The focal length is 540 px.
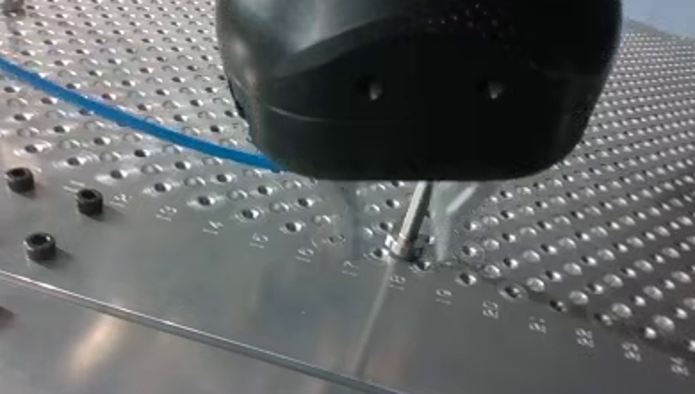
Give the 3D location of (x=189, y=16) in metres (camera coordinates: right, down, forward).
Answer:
(-0.117, -0.133, 0.409)

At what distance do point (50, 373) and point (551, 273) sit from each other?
204 mm

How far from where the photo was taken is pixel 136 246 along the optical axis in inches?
8.14

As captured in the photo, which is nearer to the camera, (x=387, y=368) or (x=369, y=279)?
(x=387, y=368)

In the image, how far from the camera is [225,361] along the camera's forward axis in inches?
6.85

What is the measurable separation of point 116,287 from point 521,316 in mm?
156

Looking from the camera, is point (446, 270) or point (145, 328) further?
point (446, 270)

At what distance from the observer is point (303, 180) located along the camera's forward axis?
266 millimetres

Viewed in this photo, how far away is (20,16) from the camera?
13.67 inches

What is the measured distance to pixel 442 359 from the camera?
19.3 centimetres

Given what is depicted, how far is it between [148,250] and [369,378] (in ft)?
0.32

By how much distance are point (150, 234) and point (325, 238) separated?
0.07 metres

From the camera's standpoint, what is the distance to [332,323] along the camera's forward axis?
0.645 feet

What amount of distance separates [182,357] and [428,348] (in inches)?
3.37

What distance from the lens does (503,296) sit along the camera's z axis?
0.23m

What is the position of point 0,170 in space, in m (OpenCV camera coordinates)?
(-0.142, -0.011, 0.226)

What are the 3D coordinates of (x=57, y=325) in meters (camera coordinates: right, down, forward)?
(-0.091, 0.041, 0.172)

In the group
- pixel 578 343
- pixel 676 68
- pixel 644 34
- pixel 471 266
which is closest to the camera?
pixel 578 343

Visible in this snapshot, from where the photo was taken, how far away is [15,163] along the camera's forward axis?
231mm

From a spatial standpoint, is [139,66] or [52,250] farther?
[139,66]

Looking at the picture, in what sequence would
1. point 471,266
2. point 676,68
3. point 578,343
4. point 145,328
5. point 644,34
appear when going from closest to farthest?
point 145,328 → point 578,343 → point 471,266 → point 676,68 → point 644,34

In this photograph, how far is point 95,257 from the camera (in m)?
0.20

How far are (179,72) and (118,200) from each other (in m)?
0.13
